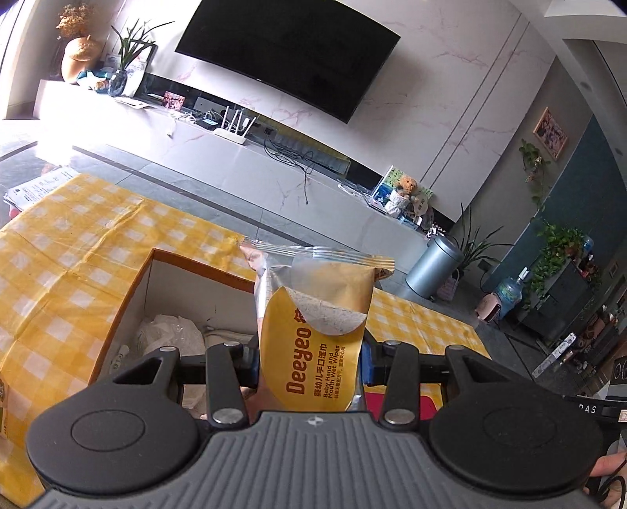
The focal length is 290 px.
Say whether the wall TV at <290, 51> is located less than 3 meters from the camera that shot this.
yep

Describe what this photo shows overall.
A black and grey gripper is at the bottom of a tilted view of a living room, with a shiny packet between its jaws. Behind it is a table with a checked cloth and an open box. Farther back are a television on a pale marbled wall, a long low ledge with various items on it, and several plants.

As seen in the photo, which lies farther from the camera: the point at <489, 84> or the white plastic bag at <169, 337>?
point at <489, 84>

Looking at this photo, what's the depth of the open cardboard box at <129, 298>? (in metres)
0.22

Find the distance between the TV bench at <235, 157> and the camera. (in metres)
1.58

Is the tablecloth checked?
Yes, it has a yellow and white checked pattern.

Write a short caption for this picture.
A gripper with a yellow and silver packet between its jaws, in front of a table in a living room.

